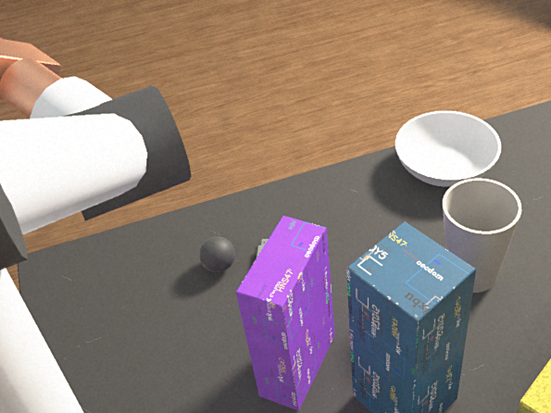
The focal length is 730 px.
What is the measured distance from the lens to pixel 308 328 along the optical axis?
0.660m

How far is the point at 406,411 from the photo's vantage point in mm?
626

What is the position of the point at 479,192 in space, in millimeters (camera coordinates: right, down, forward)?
(210, -15, 747)

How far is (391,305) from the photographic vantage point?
541 millimetres

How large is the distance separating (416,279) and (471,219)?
9.78 inches

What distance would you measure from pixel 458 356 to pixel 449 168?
330 mm

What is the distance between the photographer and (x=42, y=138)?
39.3 cm

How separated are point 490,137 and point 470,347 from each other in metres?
0.292

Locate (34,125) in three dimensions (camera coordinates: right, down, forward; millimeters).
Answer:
(-132, -44, 405)

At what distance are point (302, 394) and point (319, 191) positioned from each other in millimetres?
286

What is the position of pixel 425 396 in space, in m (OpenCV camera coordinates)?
(0.128, 0.162, 0.621)

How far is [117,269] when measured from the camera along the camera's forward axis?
84.5 centimetres

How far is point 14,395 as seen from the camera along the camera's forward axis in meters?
0.341

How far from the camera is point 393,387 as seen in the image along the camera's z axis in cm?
61.9

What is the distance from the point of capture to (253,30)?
2493mm

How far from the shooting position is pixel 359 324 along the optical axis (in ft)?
1.975
